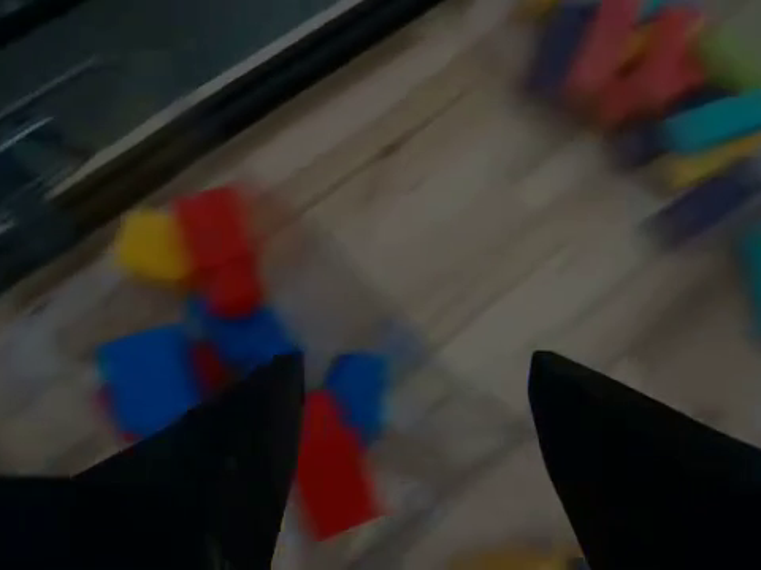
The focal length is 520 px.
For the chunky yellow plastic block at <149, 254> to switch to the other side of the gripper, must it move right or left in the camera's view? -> right
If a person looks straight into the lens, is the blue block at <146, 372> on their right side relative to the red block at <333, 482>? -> yes
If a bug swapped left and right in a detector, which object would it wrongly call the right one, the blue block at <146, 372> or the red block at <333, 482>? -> the blue block
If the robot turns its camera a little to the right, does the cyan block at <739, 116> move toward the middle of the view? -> yes
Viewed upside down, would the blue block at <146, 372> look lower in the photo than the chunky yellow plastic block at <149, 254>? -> no
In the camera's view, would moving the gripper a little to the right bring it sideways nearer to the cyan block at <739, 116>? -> yes
